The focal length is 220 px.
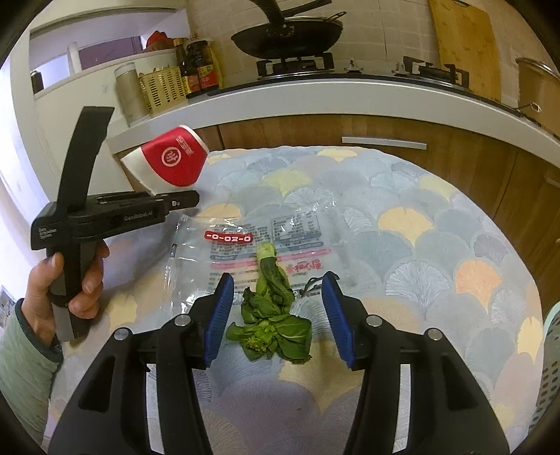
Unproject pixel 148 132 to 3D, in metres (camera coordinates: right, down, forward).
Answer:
(-0.304, -0.221, 0.397)

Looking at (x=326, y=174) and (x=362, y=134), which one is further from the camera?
(x=362, y=134)

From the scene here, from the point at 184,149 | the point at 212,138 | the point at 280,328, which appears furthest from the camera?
the point at 212,138

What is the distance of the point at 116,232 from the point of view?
0.405 feet

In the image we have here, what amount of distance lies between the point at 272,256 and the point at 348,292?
2.53 inches

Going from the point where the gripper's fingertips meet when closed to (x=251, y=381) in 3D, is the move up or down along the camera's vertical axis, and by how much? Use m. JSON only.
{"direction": "down", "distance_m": 0.061}

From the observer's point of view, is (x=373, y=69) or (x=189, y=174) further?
(x=373, y=69)

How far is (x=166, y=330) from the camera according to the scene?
6.7 cm

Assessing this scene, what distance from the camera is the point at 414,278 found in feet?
0.463

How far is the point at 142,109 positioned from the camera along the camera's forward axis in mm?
480

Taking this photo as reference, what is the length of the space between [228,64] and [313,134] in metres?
0.751

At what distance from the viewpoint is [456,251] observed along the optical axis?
0.479 feet

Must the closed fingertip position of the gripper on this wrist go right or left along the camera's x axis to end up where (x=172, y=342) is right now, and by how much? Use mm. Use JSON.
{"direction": "left", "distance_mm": 39}

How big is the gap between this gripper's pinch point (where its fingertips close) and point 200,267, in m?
0.092

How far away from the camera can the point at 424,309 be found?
0.400 feet

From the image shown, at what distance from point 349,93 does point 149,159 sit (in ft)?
0.901

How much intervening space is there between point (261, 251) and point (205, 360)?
0.111m

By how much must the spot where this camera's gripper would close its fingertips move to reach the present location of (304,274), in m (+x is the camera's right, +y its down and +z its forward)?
(0.018, 0.000, 0.034)

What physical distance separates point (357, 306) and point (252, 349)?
73mm

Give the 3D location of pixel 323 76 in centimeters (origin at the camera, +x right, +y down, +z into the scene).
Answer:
(8.2, -28.4, 32.5)

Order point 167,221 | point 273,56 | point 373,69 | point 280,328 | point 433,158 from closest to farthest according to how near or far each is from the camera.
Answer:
point 280,328, point 167,221, point 433,158, point 273,56, point 373,69

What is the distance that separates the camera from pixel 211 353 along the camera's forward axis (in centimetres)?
7.1

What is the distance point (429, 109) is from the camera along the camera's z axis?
0.228 metres

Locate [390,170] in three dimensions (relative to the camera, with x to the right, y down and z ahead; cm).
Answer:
(14.2, -7.3, 24.2)

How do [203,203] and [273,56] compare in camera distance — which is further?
[273,56]

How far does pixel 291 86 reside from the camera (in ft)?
0.903

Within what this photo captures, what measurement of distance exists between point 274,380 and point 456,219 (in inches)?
8.78
